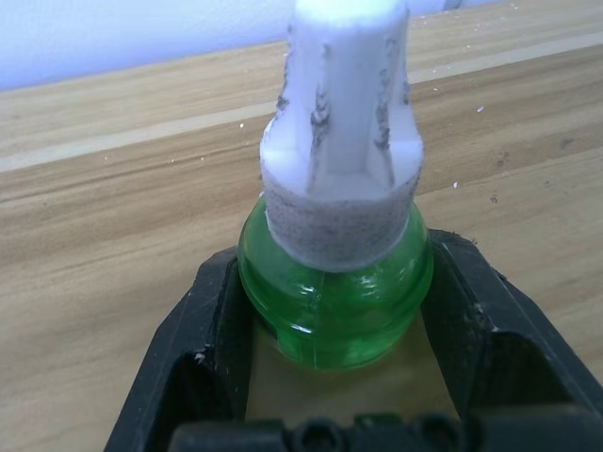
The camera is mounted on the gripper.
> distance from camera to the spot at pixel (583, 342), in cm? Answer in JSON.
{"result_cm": 9.0}
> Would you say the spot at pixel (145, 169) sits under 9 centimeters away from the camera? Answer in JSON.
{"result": false}
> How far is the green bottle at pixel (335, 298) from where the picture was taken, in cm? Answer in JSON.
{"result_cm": 6.7}
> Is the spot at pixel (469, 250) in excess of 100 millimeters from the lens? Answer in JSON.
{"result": false}
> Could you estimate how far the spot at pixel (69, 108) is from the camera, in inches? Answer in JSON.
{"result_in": 6.4}
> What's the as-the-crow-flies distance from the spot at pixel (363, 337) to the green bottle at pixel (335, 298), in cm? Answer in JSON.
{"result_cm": 1.2}
